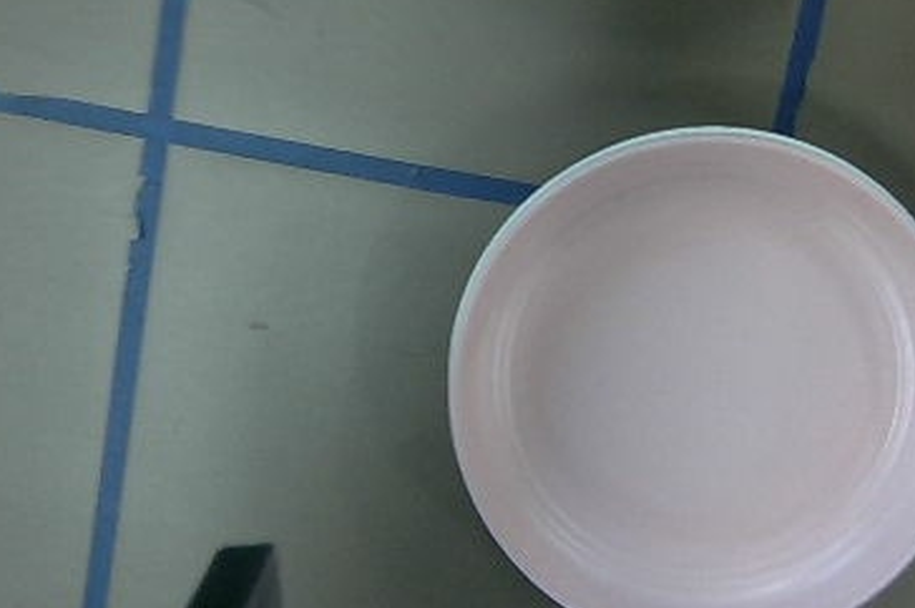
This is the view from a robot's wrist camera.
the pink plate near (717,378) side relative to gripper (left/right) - right
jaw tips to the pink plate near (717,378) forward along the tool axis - 31.2 cm
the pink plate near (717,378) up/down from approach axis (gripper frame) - down: 7.0 cm
